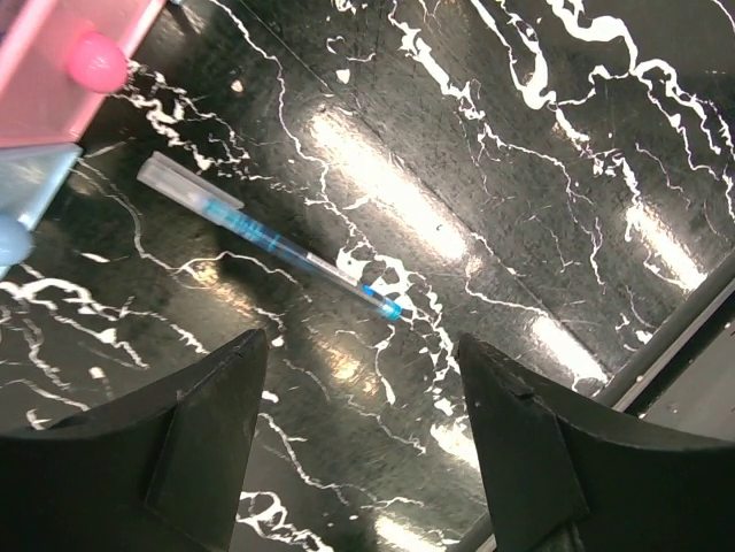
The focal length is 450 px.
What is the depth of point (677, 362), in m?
0.310
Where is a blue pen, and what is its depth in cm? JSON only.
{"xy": [162, 173], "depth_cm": 19.6}
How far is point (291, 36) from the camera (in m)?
0.199
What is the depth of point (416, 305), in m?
0.251
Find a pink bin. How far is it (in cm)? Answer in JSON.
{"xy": [47, 108], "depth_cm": 15.3}
